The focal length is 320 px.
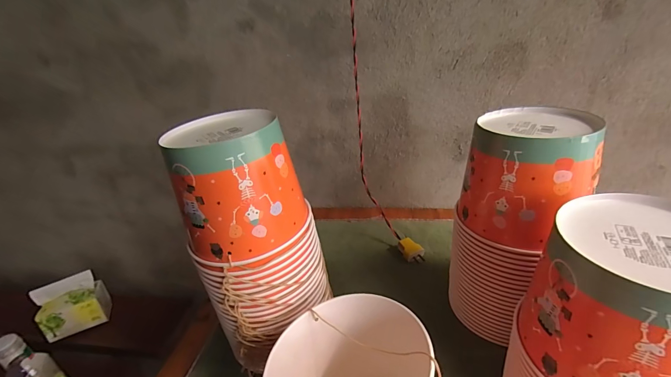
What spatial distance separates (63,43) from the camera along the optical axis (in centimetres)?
76.7

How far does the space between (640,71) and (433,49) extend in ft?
1.224

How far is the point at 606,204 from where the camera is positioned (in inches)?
11.74

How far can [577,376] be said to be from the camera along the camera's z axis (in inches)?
10.33

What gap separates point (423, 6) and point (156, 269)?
1.197 meters

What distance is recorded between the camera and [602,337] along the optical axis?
0.240 metres

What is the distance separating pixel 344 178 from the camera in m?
0.795

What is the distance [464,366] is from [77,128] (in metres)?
1.066

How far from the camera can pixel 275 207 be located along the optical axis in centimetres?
35.8

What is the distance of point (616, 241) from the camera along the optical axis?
261mm

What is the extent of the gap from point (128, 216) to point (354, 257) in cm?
79.9

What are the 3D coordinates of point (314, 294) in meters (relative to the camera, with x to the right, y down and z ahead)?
(-0.028, 0.145, 0.436)

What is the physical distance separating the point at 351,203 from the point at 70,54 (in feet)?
2.584

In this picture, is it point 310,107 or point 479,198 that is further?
point 310,107

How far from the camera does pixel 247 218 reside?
341 millimetres

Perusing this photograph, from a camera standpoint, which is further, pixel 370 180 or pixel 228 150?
pixel 370 180

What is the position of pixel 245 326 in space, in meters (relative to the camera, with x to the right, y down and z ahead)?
(-0.111, 0.170, 0.393)

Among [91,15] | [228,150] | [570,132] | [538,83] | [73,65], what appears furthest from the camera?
[73,65]

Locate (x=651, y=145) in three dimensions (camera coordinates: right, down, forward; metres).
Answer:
(0.636, -0.087, 0.642)

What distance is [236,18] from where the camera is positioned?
0.665 m

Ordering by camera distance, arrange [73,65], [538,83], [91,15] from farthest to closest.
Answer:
[73,65] → [91,15] → [538,83]

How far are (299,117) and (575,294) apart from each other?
2.037ft

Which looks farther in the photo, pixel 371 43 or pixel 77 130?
pixel 77 130
